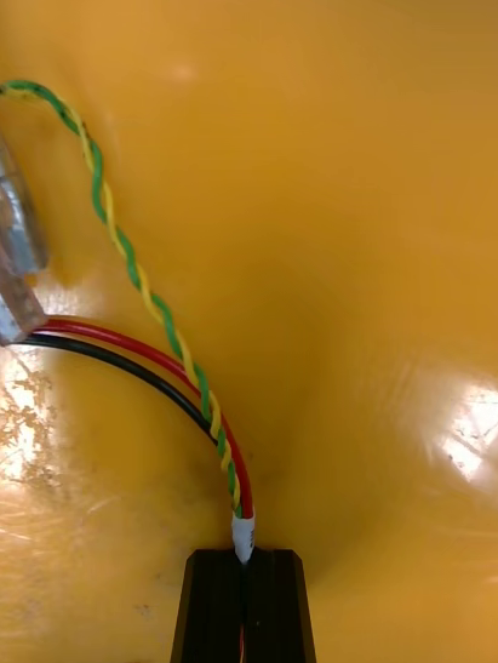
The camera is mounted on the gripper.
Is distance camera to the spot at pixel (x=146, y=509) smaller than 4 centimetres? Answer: no
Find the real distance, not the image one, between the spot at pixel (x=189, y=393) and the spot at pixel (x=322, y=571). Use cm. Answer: 5.1 centimetres
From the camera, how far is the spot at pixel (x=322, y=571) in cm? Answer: 10.1 centimetres
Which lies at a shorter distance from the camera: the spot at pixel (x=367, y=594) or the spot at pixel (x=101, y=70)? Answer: the spot at pixel (x=101, y=70)
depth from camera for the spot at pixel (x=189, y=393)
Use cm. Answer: 8.3 centimetres
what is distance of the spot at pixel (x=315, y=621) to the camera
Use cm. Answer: 10.7 centimetres
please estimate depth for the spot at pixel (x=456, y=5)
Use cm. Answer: 6.2 centimetres
